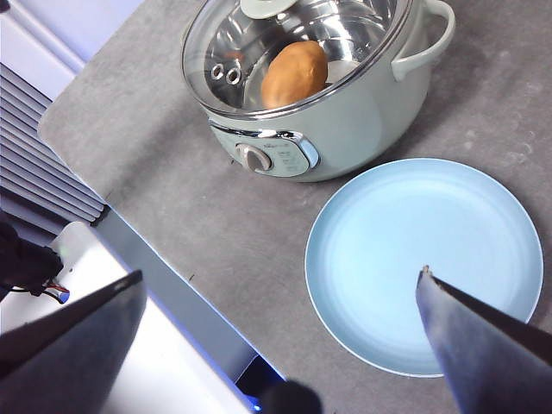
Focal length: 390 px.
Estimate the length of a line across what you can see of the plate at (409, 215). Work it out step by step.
Actual span: about 20.0 cm
Edge pixels: (324, 322), (517, 201)
Apparent span = sqrt((517 - 324)^2 + (322 - 201)^2) = 228 px
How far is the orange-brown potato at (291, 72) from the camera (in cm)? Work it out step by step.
Actual span: about 7.5 cm
Edge pixels: (261, 85), (326, 59)
Apparent span = sqrt((326 - 261)^2 + (85 - 59)^2) = 70 px
Depth = focal length * actual span / apparent span = 390 * 7.5 / 70 = 41.8 cm
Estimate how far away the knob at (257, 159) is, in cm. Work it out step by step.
Actual span: about 3.7 cm
Edge pixels: (237, 152), (271, 165)
Apparent span = sqrt((271 - 237)^2 + (165 - 152)^2) = 36 px
Depth = focal length * actual span / apparent span = 390 * 3.7 / 36 = 40.1 cm
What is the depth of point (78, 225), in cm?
57.6
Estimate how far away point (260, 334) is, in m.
0.398
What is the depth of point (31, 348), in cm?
8.0
